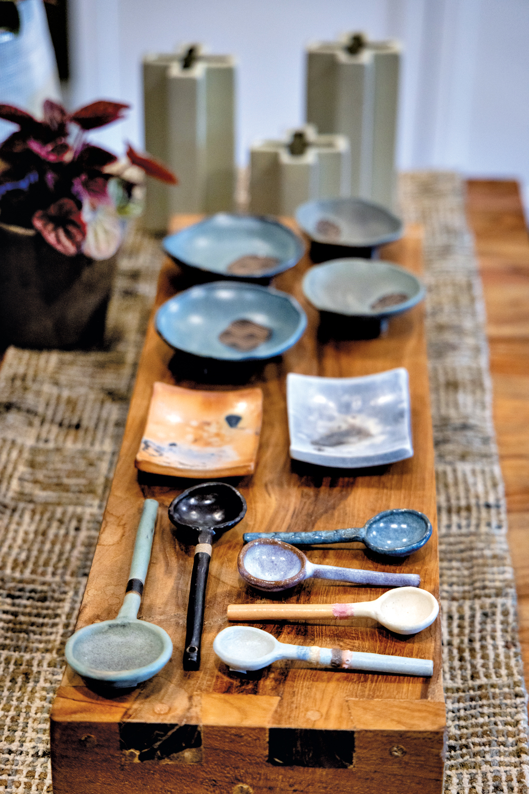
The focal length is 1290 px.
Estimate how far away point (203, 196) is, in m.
1.526
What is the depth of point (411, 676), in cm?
78.2
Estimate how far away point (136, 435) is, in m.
0.974
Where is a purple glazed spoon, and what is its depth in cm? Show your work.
Position in the image: (295, 568)
Edges: (237, 560), (419, 582)
Size in the image = √((419 - 237)² + (582 - 560)²) = 183 px
True size ≈ 11.9 cm
Depth = focal length · true size / size in the image = 1290 · 11.9 / 183 = 83.9 cm
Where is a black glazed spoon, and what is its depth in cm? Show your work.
Position in the image: (204, 527)
Edges: (188, 668), (212, 483)
Size in the image = √((212 - 188)² + (668 - 483)²) = 187 px
True size ≈ 12.8 cm
Depth = focal length · true size / size in the image = 1290 · 12.8 / 187 = 88.3 cm
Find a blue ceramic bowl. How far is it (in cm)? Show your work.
Position in the image: (225, 309)
Edges: (155, 319), (305, 319)
Size in the image = 305 - 155 = 150 px
True size ≈ 13.1 cm
Depth = focal length · true size / size in the image = 1290 · 13.1 / 150 = 112.7 cm
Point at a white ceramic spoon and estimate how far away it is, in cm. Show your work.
Position in the image: (270, 649)
Edges: (213, 643), (432, 668)
Size in the image = √((432 - 213)² + (668 - 643)²) = 220 px
True size ≈ 13.3 cm
Depth = focal length · true size / size in the image = 1290 · 13.3 / 220 = 78.0 cm
